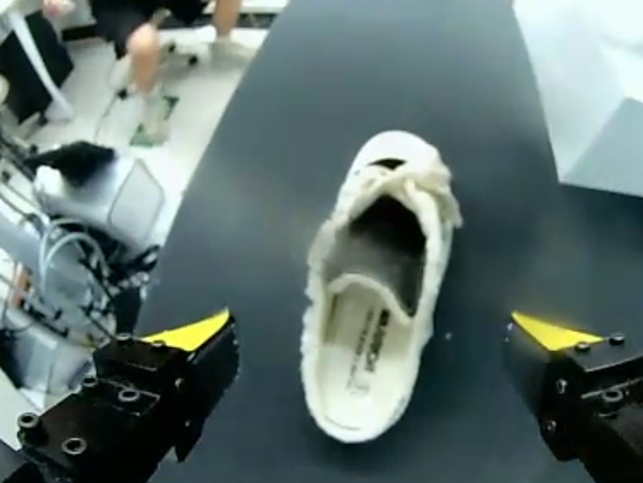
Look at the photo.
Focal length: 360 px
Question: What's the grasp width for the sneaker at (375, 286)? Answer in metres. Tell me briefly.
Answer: Best guess: 0.082m.

